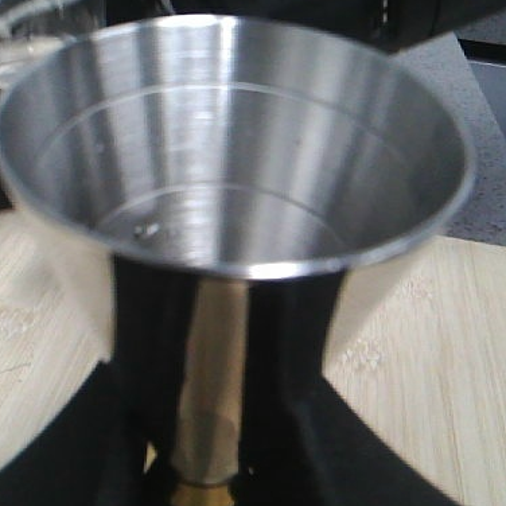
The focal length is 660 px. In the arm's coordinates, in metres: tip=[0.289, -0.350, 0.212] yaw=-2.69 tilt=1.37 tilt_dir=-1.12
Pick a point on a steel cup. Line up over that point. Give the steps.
Steel cup: at (232, 143)
Where the gripper would land: (204, 372)
Gap right in the image ≈ 0.001 m
Gap up in the image ≈ -0.003 m
Image right, in the arm's axes = (cos(yaw), sin(yaw)) = (cos(-2.69), sin(-2.69)) = (-0.900, -0.436)
Image up, in the arm's axes = (-sin(yaw), cos(yaw)) = (0.436, -0.900)
Move = gap right × image right + gap up × image up = 0.001 × (-0.900, -0.436) + (-0.003) × (0.436, -0.900) = (-0.002, 0.002) m
New position = tip + move = (0.289, -0.350) + (-0.002, 0.002) = (0.287, -0.348) m
Length of the move = √((-0.002)² + 0.002²) = 0.003 m
Lined up before the move (within 0.02 m)? 0.003 < 0.02, so yes
